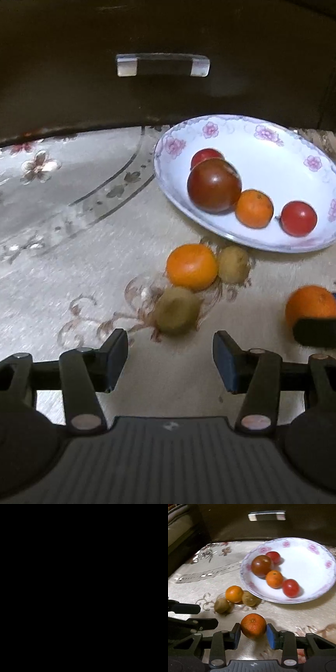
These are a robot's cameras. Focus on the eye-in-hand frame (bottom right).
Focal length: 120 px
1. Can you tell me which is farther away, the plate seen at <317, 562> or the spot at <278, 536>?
The spot at <278, 536> is more distant.
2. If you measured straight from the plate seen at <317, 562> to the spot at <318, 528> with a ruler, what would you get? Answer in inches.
About 3.6 inches apart.
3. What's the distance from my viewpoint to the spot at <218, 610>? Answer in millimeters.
Around 204 millimeters.
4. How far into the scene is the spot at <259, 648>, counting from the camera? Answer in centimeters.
15.8 centimeters from the camera.
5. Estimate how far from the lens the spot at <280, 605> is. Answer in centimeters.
Looks like 19.6 centimeters.
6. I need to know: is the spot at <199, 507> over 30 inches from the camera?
No.
